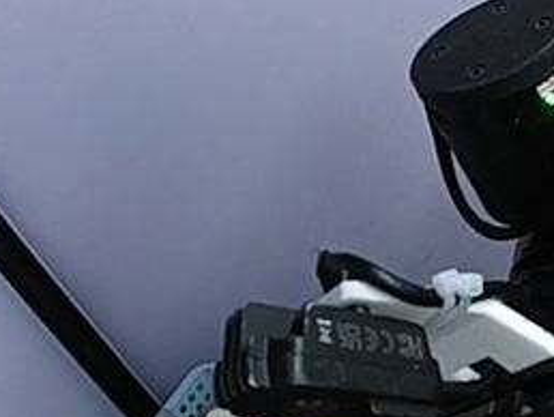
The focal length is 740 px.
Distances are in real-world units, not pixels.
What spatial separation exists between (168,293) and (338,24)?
35.4 centimetres

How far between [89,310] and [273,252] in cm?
24.4

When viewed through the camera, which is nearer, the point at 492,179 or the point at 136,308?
the point at 492,179

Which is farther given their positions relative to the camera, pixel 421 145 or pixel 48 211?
pixel 48 211

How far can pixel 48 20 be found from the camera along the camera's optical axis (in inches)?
24.07

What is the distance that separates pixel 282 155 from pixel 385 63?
5.07 inches

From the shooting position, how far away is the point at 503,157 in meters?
0.220

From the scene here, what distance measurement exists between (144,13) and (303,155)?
7.32 inches

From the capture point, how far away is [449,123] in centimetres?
22.6

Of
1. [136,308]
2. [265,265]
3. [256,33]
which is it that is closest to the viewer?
[256,33]

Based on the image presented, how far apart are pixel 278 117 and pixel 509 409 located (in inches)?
18.34

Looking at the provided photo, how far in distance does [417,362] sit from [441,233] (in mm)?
512

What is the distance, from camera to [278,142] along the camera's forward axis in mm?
650

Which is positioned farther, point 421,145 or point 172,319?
point 172,319

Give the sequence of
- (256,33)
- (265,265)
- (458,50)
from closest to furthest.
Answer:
1. (458,50)
2. (256,33)
3. (265,265)

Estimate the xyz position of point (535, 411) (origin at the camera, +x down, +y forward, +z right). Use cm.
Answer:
(5.2, 18.1, 6.9)

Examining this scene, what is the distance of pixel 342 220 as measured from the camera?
68.8 centimetres

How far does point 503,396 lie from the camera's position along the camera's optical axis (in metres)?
0.200

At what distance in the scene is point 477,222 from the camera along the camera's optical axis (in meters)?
0.258

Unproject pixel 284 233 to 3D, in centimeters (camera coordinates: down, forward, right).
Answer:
(2.4, 70.8, 0.7)

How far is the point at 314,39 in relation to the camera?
58.7cm

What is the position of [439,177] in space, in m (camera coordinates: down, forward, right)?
(-0.029, 0.643, 0.143)

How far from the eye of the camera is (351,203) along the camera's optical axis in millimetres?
674
